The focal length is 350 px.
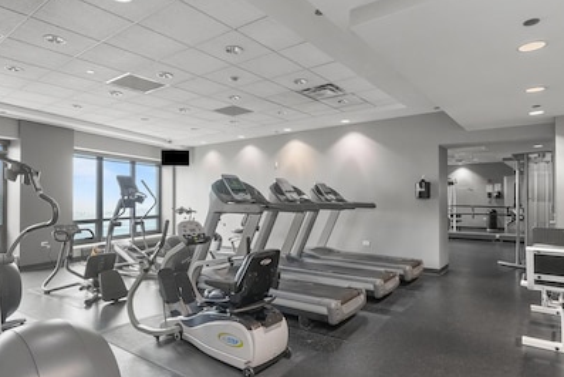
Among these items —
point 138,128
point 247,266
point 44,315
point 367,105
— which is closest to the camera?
point 247,266

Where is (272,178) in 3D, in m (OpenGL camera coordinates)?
(-0.24, 0.24, -8.72)

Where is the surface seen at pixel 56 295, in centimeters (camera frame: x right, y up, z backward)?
(-345, -163, -541)

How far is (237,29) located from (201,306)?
9.30 feet

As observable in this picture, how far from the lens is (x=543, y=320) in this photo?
4.12 metres

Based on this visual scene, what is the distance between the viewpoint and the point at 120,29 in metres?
3.43

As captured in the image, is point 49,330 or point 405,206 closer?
point 49,330

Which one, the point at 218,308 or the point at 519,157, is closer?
the point at 218,308

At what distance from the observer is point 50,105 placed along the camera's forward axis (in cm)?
627

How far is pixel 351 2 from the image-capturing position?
2.59m

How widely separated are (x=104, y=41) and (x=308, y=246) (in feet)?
17.8

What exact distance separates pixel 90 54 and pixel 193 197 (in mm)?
6522

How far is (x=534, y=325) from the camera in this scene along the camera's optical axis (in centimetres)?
399

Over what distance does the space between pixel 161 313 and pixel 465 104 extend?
16.2ft

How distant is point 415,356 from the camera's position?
3.27 meters

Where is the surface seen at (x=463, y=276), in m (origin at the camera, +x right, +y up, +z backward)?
(3.37, -1.64, -6.43)

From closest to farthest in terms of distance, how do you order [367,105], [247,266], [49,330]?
[49,330], [247,266], [367,105]

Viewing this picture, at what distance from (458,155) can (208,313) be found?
9.37 meters

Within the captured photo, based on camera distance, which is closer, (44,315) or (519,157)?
(44,315)

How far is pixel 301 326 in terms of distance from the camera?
13.3 ft

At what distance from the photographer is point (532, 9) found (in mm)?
2393

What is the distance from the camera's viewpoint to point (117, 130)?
27.4ft

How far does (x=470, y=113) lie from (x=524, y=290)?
2.91 metres
